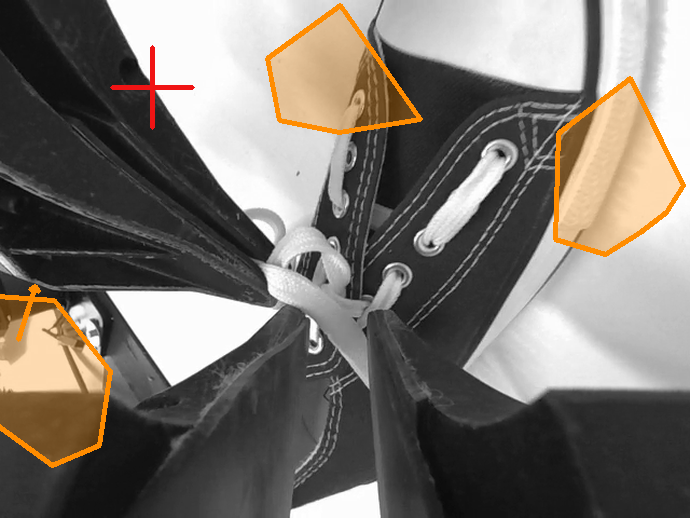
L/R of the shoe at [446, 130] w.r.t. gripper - right
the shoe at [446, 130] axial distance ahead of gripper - 4cm
